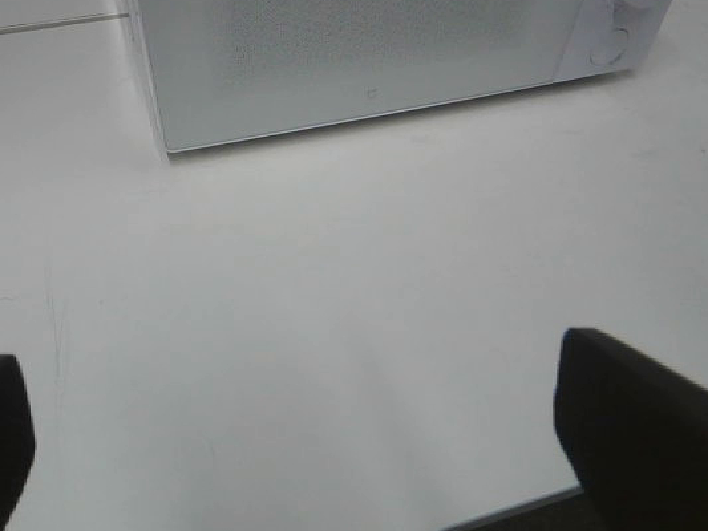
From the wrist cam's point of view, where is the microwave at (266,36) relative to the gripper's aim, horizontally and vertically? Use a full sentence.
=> In the wrist camera view, aligning the jaws with the microwave takes a move of 1.5 cm to the left and 3.4 cm up.
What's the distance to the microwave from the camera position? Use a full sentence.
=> The distance between the lens and the microwave is 46.3 cm.
